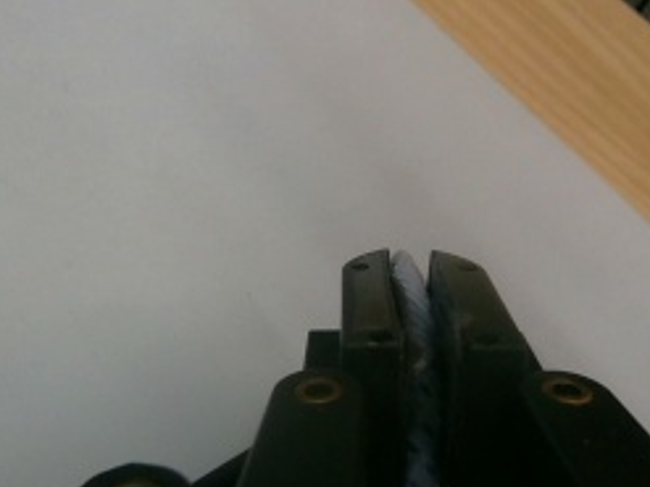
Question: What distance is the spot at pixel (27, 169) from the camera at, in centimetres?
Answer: It's about 18.0 centimetres away.

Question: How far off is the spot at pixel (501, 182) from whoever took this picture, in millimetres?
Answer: 190 millimetres.

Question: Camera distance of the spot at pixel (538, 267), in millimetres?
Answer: 178 millimetres from the camera.

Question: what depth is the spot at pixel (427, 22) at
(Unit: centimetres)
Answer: The camera is 21.7 centimetres from the spot at pixel (427, 22).

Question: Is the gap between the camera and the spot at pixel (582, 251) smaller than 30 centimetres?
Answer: Yes.

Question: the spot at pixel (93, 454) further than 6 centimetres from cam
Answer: Yes.

